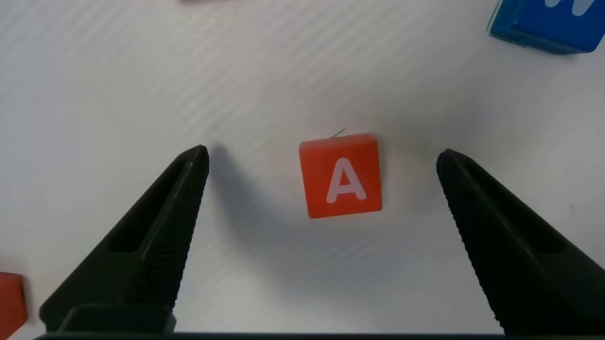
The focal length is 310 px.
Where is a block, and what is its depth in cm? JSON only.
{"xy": [342, 178], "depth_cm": 11.8}
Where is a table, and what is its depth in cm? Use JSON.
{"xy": [113, 76], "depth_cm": 12.4}
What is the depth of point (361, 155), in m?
0.116
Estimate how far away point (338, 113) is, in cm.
12.6
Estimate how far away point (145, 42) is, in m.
0.120
